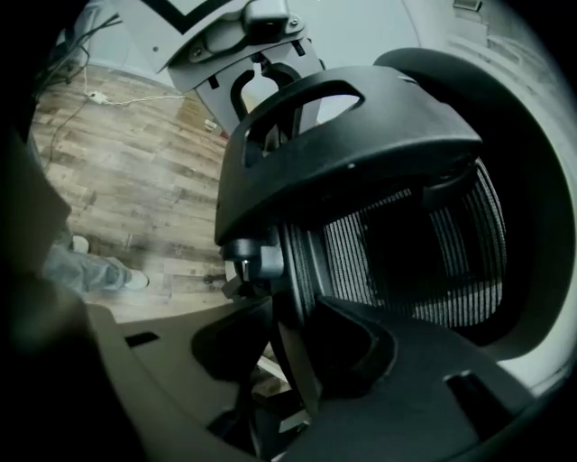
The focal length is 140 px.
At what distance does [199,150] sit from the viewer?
1.05 metres

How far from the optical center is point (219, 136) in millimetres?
1252

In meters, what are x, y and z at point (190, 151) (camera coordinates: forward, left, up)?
(0.977, 0.923, 0.731)

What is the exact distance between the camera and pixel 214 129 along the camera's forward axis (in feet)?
3.75

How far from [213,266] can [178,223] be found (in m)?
0.40

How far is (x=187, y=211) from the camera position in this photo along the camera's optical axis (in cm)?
87.1

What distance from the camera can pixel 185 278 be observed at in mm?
744

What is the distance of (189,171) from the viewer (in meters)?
0.95

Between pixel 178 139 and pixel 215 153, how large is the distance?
39.0cm

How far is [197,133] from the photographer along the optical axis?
1.06 m

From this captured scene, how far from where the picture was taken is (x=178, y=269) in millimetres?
732

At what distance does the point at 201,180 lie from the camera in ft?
3.32

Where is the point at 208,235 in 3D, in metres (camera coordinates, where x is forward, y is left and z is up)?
(0.954, 0.636, -0.031)

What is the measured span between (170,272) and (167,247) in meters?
0.16

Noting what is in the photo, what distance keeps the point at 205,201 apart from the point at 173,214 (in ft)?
0.90

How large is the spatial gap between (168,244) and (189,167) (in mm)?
677

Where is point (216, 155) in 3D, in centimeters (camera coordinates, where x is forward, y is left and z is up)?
(118.8, 76.1, 76.8)
